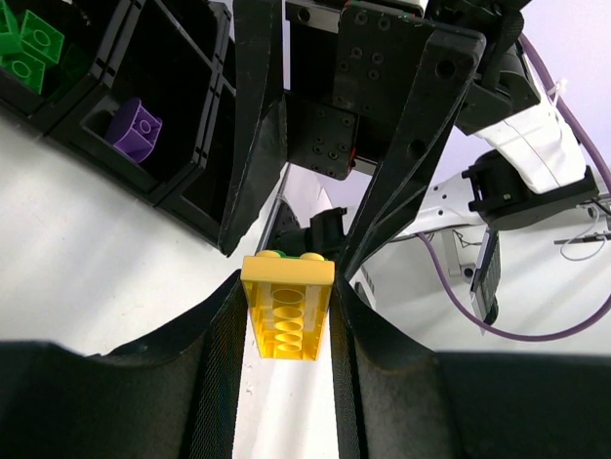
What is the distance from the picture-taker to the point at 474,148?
0.729m

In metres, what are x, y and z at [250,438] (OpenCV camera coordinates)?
(-0.076, 0.288, 0.519)

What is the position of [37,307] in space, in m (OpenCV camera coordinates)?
(-0.215, 0.062, 0.302)

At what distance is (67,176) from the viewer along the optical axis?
0.349 metres

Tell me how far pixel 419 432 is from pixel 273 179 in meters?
0.191

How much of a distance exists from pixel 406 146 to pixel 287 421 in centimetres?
58.2

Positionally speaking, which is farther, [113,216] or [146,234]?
[146,234]

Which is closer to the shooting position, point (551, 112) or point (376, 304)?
point (551, 112)

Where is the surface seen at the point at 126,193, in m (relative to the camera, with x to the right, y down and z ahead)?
(-0.192, -0.038, 0.407)

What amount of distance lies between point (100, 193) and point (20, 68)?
12.1 cm

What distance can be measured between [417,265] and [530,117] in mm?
929

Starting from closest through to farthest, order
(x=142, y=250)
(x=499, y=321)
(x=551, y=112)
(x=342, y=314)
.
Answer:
(x=342, y=314)
(x=551, y=112)
(x=142, y=250)
(x=499, y=321)

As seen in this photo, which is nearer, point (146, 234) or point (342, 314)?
point (342, 314)

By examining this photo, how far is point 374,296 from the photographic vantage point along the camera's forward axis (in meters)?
1.230

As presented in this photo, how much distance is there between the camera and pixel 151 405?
5.4 cm

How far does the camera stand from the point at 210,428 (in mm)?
86

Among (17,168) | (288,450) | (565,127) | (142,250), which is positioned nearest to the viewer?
(17,168)

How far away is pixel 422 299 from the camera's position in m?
1.327

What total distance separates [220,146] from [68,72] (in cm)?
24.4

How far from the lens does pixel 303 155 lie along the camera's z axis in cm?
22.9

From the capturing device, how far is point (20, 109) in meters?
0.290

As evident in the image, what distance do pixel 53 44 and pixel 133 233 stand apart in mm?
186

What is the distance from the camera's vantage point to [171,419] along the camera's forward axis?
6.2cm
